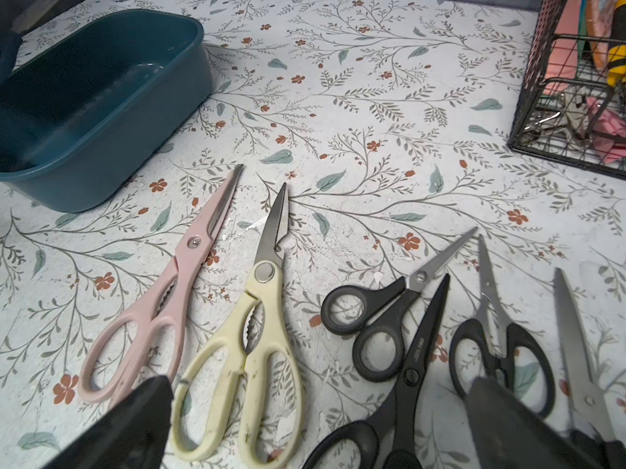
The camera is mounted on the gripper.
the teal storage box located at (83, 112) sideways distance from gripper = left 30 cm
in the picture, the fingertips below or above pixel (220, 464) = above
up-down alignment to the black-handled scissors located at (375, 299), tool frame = down 6 cm
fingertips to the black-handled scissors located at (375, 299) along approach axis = 11 cm
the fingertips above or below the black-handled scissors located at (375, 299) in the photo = below
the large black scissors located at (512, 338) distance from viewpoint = 20 cm
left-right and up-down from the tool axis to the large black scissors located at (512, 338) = right 12 cm, then down 7 cm
